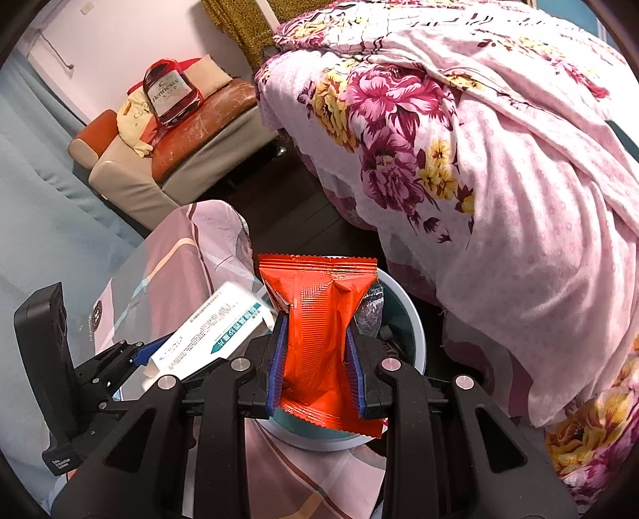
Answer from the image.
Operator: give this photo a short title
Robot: gripper holding a shiny packet in a bedroom
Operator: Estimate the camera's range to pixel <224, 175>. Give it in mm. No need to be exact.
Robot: 1185 millimetres
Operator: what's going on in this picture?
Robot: a black gripper is holding a shiny orange-red packet above a round container, with a white box beside it, a flowery pink bed cover to the right and a couch in the back.
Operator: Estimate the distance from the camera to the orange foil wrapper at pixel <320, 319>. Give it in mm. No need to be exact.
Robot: 110 millimetres
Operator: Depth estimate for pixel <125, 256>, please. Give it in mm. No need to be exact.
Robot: 871 millimetres
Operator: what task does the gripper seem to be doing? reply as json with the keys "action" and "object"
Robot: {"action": "picking up from or placing into a round container", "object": "orange-red packet"}
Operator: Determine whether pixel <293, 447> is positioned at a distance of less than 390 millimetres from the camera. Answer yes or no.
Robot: Yes
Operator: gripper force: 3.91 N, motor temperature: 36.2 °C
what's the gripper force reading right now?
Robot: 3.91 N
